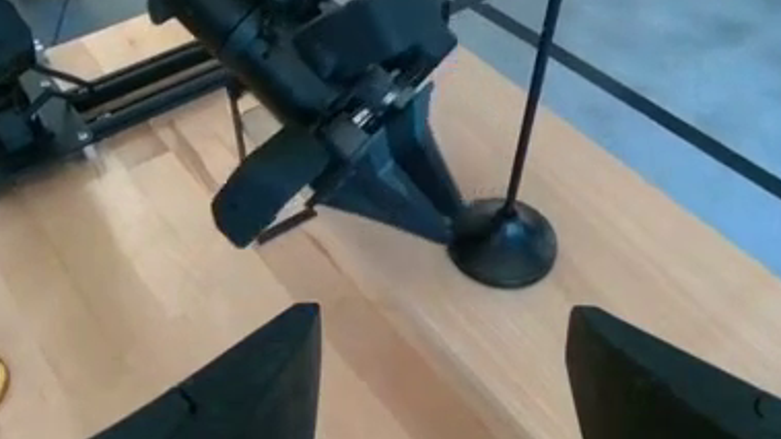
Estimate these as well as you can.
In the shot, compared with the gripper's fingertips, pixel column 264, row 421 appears lower.
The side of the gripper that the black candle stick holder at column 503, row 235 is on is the right.
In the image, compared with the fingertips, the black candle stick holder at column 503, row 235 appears higher.
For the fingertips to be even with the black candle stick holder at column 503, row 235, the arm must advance 289 millimeters.
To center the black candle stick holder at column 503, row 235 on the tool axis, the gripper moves 60 millimeters to the right and 97 millimeters down.
